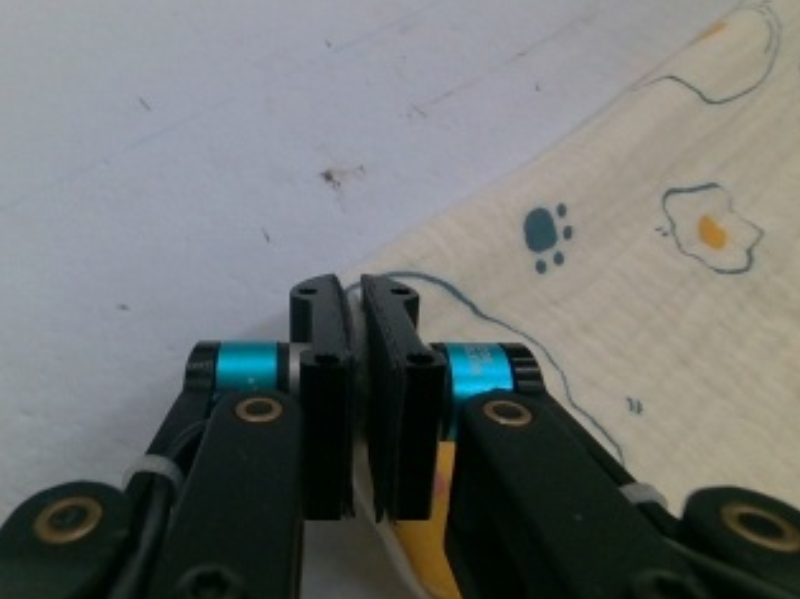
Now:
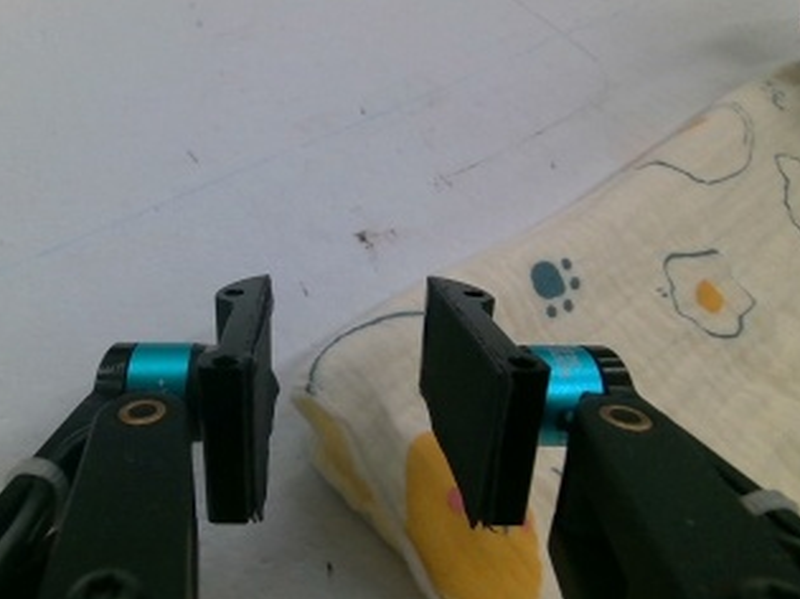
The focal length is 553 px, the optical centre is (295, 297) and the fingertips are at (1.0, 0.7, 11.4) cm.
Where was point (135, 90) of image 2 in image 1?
[82, 37]
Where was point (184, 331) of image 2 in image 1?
[138, 286]
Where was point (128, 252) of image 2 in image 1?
[77, 208]
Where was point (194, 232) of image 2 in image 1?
[147, 182]
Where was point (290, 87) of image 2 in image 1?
[249, 23]
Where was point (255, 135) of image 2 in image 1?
[211, 77]
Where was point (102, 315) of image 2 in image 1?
[51, 275]
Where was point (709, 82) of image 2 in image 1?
out of view
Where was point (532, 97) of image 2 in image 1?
[517, 18]
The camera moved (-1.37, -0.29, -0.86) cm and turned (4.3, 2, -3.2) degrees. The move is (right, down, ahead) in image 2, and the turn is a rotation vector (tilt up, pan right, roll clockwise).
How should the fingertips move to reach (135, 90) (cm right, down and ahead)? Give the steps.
In image 1: (82, 37)
Lens distortion: small
Corrected for the turn = (82, 37) rotated by (-4.3, -2, 3.2) degrees = (80, 71)
Parallax in x = 80 − 135 = -55 px
Pixels from centre = 80 − 295 = -215 px
Depth = (focal length × move right − pixels from centre × move ahead) ÷ parallax = (553 × (-1.37) − (-215) × (-0.86)) ÷ (-55) = (-757.61 − 184.9) ÷ (-55) = -942.51 ÷ (-55) = 17.1 cm
Right of the camera = (x − centre x) × depth ÷ focal length = (135 − 295) × 17.1 ÷ 553 = -4.9 cm
Down from the camera = (y − centre y) × depth ÷ focal length = (90 − 297) × 17.1 ÷ 553 = -6.4 cm
From the fingertips = (right, down, depth) − fingertips = (-4.9, -6.4, 17.1) − (1.0, 0.7, 11.4) = (-5.9, -7.1, 5.7) cm
Between the fingers? no
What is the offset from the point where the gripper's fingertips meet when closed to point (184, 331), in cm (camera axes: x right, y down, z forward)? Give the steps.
In image 1: (138, 286)
Lens distortion: small
Corrected for the turn = (138, 286) rotated by (-4.3, -2, 3.2) degrees = (117, 318)
Parallax in x = 117 − 184 = -67 px
Pixels from centre = 117 − 295 = -178 px
Depth = (focal length × move right − pixels from centre × move ahead) ÷ parallax = (553 × (-1.37) − (-178) × (-0.86)) ÷ (-67) = (-757.61 − 153.08) ÷ (-67) = -910.69 ÷ (-67) = 13.6 cm
Right of the camera = (x − centre x) × depth ÷ focal length = (184 − 295) × 13.6 ÷ 553 = -2.7 cm
Down from the camera = (y − centre y) × depth ÷ focal length = (331 − 297) × 13.6 ÷ 553 = 0.8 cm
From the fingertips = (right, down, depth) − fingertips = (-2.7, 0.8, 13.6) − (1.0, 0.7, 11.4) = (-3.7, 0.1, 2.2) cm
Between the fingers? no
